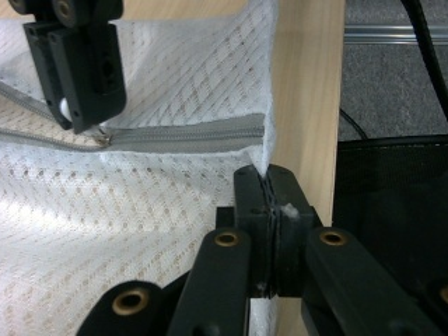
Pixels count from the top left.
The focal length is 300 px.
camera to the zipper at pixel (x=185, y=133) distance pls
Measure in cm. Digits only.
12.9

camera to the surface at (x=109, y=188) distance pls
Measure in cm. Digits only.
13.2

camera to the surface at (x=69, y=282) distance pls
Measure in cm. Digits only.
11.4

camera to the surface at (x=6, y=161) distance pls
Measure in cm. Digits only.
14.3

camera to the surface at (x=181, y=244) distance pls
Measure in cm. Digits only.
10.0

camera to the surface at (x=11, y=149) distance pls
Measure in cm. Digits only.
14.5

